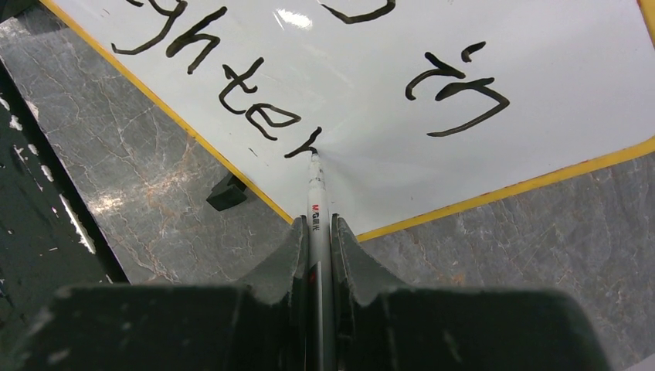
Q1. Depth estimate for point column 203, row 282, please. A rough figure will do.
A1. 26 cm

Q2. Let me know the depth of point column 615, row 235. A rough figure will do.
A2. 38 cm

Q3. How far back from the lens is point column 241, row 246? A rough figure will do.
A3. 26 cm

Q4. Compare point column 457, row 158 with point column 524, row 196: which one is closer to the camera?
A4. point column 457, row 158

